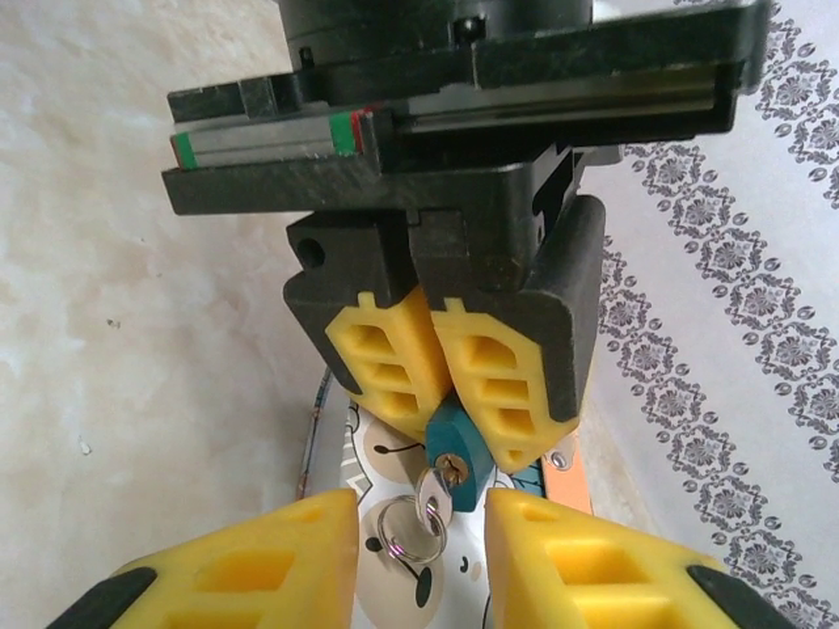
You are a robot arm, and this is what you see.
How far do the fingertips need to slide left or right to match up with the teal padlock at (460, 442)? Right by 9 mm
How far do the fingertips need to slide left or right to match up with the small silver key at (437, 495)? Right by 4 mm
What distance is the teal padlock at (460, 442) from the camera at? 116 mm
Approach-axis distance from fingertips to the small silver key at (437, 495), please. 23 mm
